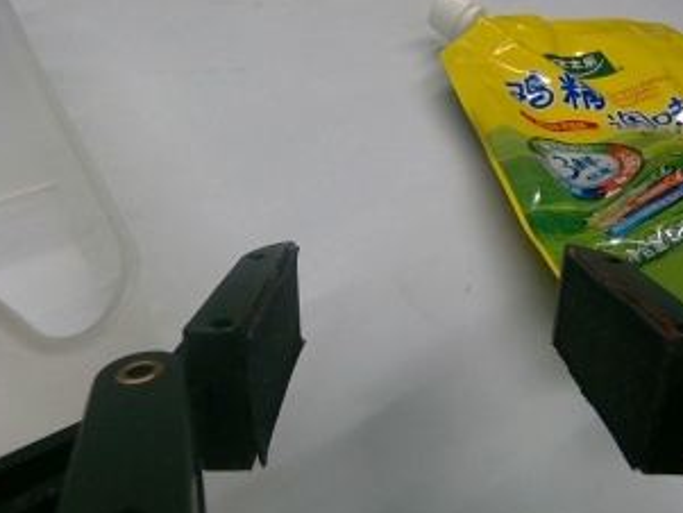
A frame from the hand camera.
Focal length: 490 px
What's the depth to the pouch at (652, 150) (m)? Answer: 0.162 m
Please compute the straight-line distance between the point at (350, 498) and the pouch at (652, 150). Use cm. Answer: 14.9 cm
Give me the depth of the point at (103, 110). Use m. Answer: 0.213 m
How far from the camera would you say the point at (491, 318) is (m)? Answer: 0.144 m
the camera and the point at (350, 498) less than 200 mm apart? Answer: yes
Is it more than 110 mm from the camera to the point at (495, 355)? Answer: yes
